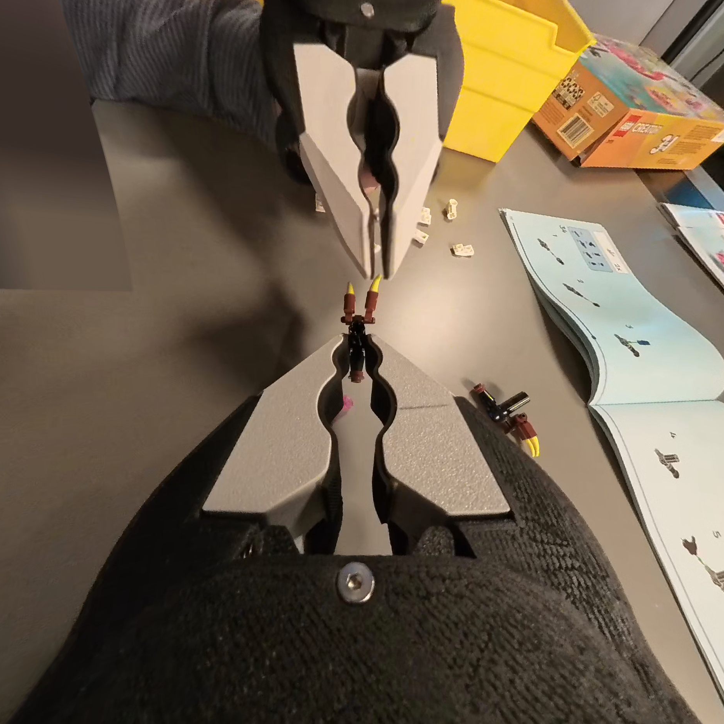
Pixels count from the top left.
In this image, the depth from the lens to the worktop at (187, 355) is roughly 15.8 centimetres.
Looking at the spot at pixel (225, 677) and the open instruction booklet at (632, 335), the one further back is the open instruction booklet at (632, 335).
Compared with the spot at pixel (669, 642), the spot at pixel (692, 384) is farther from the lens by 7.5 centimetres.
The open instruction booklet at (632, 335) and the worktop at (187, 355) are 28.9 centimetres apart.
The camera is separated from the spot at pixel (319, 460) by 7.5 centimetres.
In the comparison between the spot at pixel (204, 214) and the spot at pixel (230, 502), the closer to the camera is the spot at pixel (230, 502).
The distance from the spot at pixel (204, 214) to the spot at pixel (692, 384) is 35.8 centimetres.
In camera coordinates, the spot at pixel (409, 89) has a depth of 14.0 centimetres.
